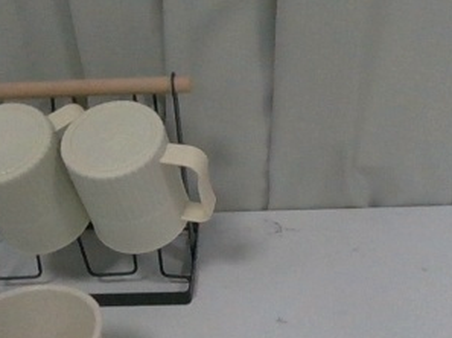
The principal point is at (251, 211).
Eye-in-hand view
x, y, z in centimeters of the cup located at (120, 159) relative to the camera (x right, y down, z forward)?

(-9.0, -3.6, 42.0)

